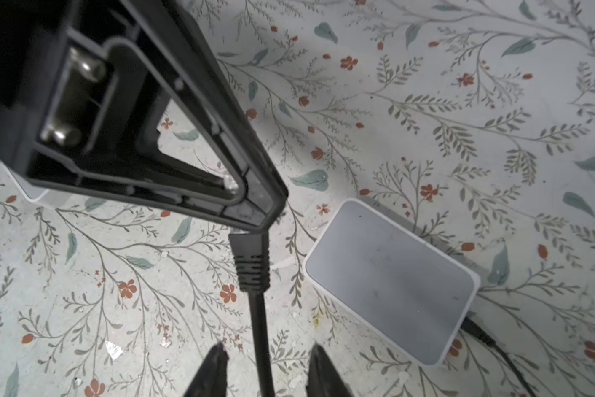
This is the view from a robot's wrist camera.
Depth-wise, along the approach, the flat white box near (389, 279) lies in front of the fingers by 8.9 centimetres.
To grasp the flat white box near (389, 279), the jaws have to slide right.
